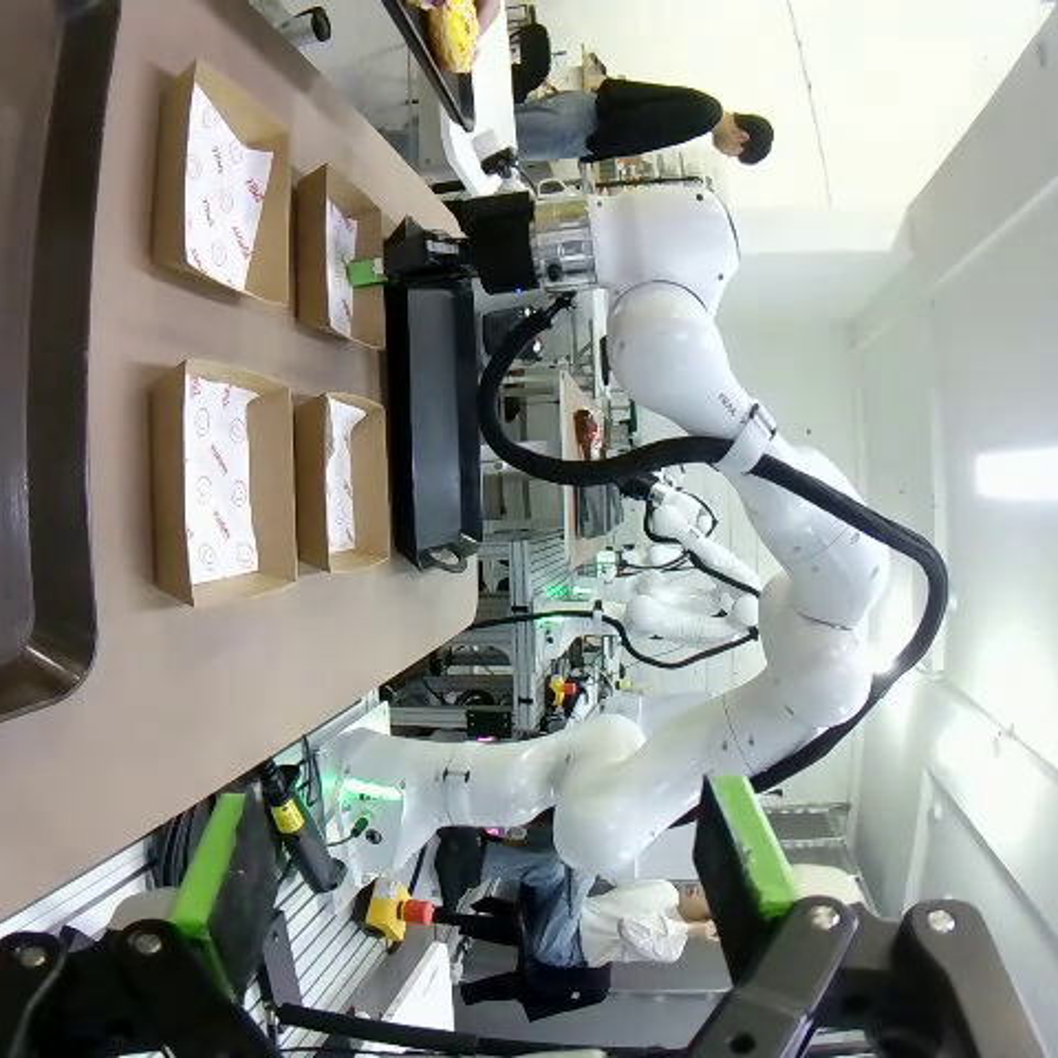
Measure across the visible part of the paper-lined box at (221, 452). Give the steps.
Physical span: about 15.6 cm
Edges: (219, 365), (227, 601)
Span in the image = sqrt((227 - 219)^2 + (601 - 365)^2) = 236 px
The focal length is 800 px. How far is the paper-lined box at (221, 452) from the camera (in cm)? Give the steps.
Depth = focal length * physical span / span in the image = 800 * 15.6 / 236 = 52.9 cm
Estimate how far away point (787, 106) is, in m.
3.67
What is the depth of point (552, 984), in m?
2.80
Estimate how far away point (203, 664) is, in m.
0.49
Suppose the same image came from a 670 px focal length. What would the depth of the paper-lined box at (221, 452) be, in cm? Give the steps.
Depth = focal length * physical span / span in the image = 670 * 15.6 / 236 = 44.3 cm
